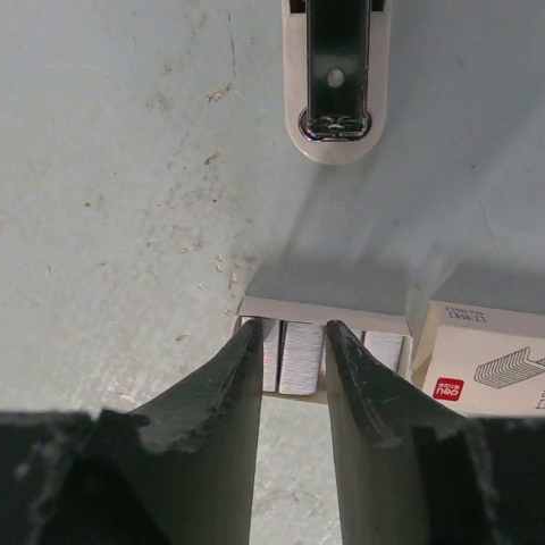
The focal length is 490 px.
> How much lateral travel brings the tool tip in line with the silvery staple strip at 302,334? Answer in a sentence.
My estimate is 0.003m right.
